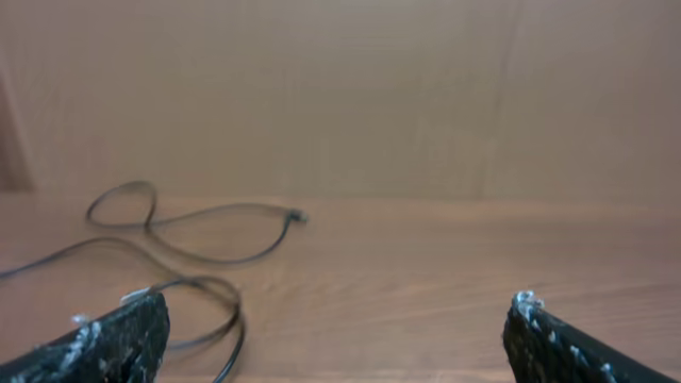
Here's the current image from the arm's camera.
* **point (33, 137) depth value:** 0.58 metres
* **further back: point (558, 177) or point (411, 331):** Point (558, 177)
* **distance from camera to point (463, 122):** 0.61 metres
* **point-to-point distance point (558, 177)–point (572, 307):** 0.35 metres
